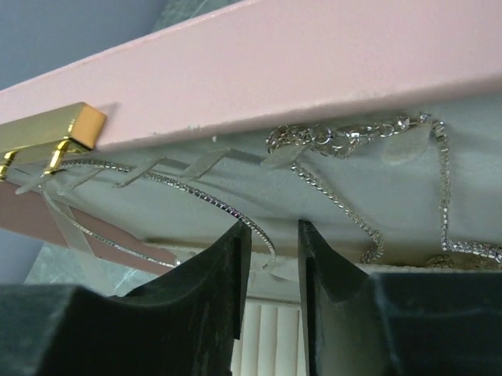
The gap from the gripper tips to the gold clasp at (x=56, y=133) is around 10.0 cm.
